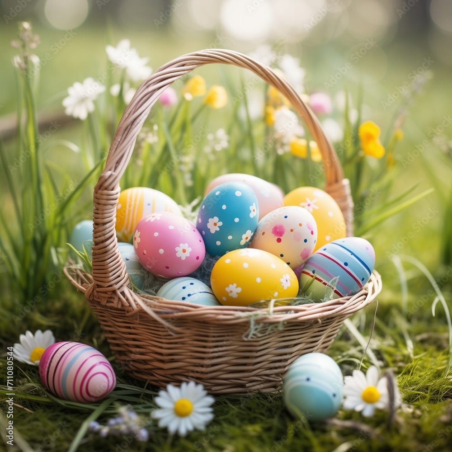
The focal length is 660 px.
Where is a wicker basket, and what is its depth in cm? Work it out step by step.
Pixel: (192, 326)
Endpoints: (167, 63), (224, 391)
Size in pixels = sqrt((224 - 167)^2 + (391 - 63)^2) = 333 px
Actual size ≈ 21.3 cm
Distance from the camera = focal length * actual size / size in pixels = 660 * 21.3 / 333 = 42.2 cm
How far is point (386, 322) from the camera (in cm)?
57.6
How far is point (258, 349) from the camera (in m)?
0.418
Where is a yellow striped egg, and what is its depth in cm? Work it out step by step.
Pixel: (140, 209)
Endpoints: (115, 225), (166, 194)
Size in pixels = sqrt((166 - 115)^2 + (225 - 194)^2) = 60 px
Actual size ≈ 4.4 cm
Distance from the camera = focal length * actual size / size in pixels = 660 * 4.4 / 60 = 48.4 cm
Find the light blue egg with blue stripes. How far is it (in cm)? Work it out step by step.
Pixel: (337, 268)
Endpoints: (300, 291), (373, 248)
Size in pixels = sqrt((373 - 300)^2 + (291 - 248)^2) = 85 px
Actual size ≈ 5.7 cm
Distance from the camera = focal length * actual size / size in pixels = 660 * 5.7 / 85 = 44.3 cm
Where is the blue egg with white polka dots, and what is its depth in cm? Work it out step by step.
Pixel: (228, 218)
Endpoints: (212, 256), (242, 182)
Size in pixels = sqrt((242 - 212)^2 + (256 - 182)^2) = 80 px
Actual size ≈ 5.5 cm
Distance from the camera = focal length * actual size / size in pixels = 660 * 5.5 / 80 = 45.4 cm
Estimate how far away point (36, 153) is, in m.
0.520
